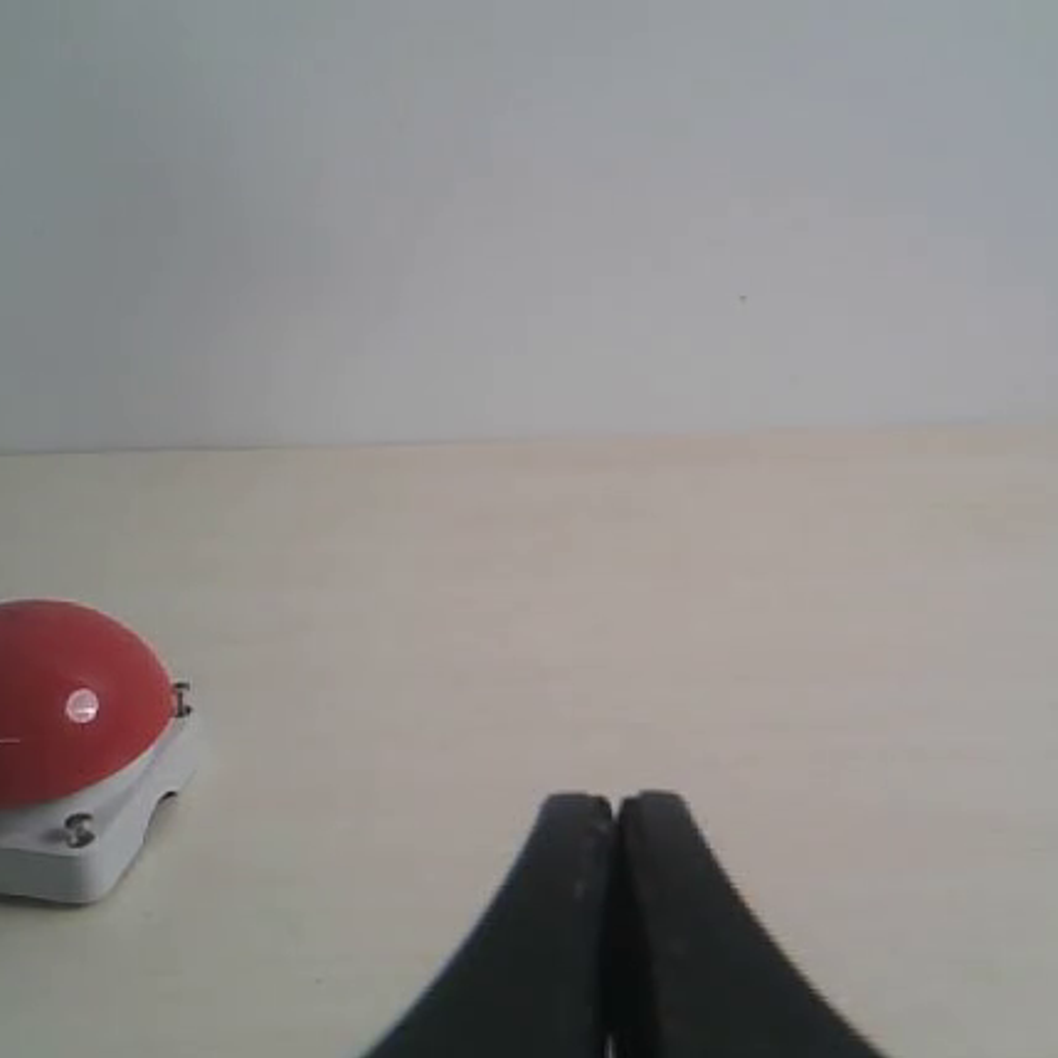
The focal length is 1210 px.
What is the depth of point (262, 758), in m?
0.465
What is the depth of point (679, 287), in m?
0.660
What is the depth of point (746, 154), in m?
0.620
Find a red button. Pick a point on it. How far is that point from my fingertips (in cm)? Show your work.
Where the fingertips would meet: at (602, 867), depth ≈ 12.0 cm
Red button: at (16, 704), depth ≈ 38.1 cm
Ahead = object depth − fingertip depth = 38.1 − 12.0 = 26.1 cm
Right of the fingertips ≈ -18.4 cm
Down from the fingertips ≈ 1.8 cm
Straight-line distance = √(ahead² + right² + down²) = √(26.1² + (-18.4)² + 1.8²) = 32.0 cm
